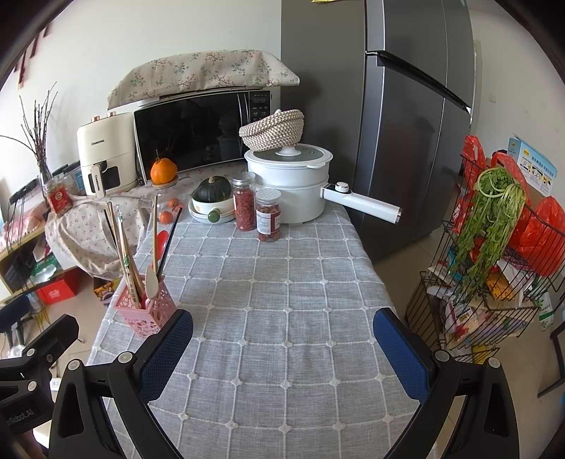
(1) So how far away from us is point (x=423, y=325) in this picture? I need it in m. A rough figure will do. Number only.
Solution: 0.51
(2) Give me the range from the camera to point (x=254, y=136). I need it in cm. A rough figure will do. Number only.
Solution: 50
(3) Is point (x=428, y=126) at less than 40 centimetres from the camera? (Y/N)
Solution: N
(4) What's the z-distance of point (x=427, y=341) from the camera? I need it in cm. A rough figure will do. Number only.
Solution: 46
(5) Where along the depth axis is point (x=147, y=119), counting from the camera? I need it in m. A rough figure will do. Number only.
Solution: 0.47
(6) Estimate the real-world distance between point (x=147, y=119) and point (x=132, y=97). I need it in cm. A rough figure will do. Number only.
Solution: 10
